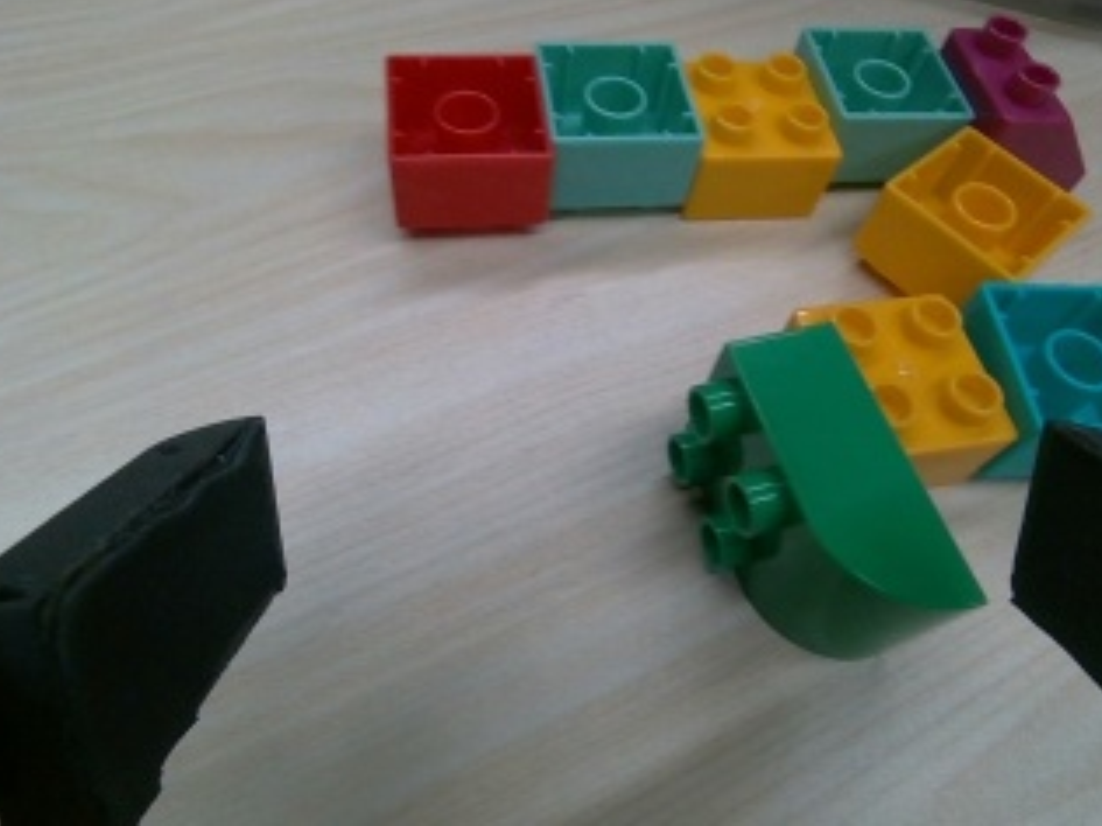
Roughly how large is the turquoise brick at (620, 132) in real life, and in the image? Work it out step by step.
Real size ≈ 3.7 cm
Endpoints: (620, 47), (620, 208)
Apparent size = 208 − 47 = 161 px
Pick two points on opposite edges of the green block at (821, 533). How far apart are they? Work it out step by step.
Real size ≈ 5.1 cm
Endpoints: (720, 353), (884, 646)
Apparent size = √((884 − 720)² + (646 − 353)²) = 336 px
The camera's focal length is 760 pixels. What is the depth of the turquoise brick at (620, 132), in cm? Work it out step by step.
Depth = focal length × real size / apparent size = 760 × 3.7 / 161 = 17.5 cm
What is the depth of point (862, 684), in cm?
12.6
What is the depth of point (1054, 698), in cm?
12.8
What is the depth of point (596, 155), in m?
0.15
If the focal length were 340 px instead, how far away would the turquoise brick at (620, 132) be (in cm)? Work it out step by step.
Depth = focal length × real size / apparent size = 340 × 3.7 / 161 = 7.8 cm
